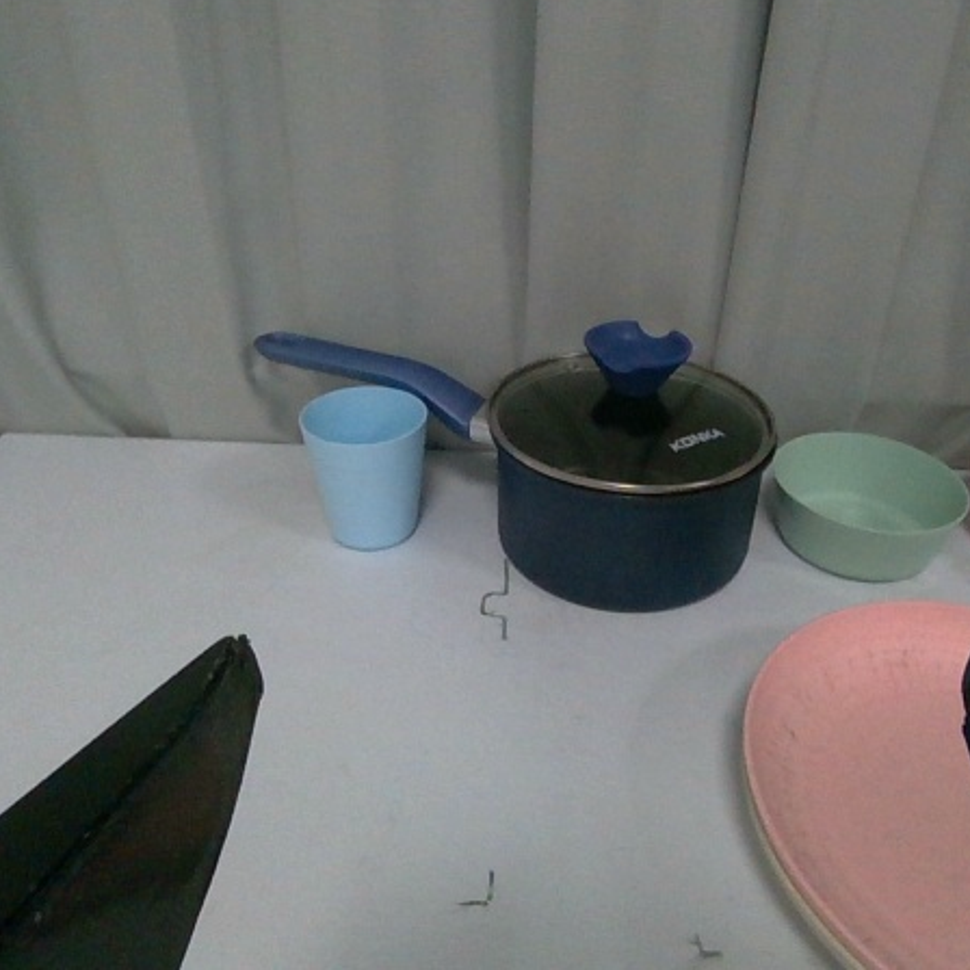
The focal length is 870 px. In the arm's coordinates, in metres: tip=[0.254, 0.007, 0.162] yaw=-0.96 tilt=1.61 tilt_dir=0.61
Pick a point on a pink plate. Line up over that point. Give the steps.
Pink plate: at (893, 860)
Going straight down, the gripper lands: below the image
Gap right in the image ≈ 0.157 m
Gap up in the image ≈ 0.156 m
Image right, in the arm's axes = (cos(yaw), sin(yaw)) = (cos(-0.96), sin(-0.96)) = (0.574, -0.819)
Image up, in the arm's axes = (-sin(yaw), cos(yaw)) = (0.819, 0.574)
Move = gap right × image right + gap up × image up = 0.157 × (0.574, -0.819) + 0.156 × (0.819, 0.574) = (0.218, -0.039) m
Target = tip + move = (0.254, 0.007) + (0.218, -0.039) = (0.472, -0.032) m
Distance to move = √(0.218² + (-0.039)²) = 0.221 m
Lined up already (within 0.02 m)? 0.221 ≥ 0.02, so no
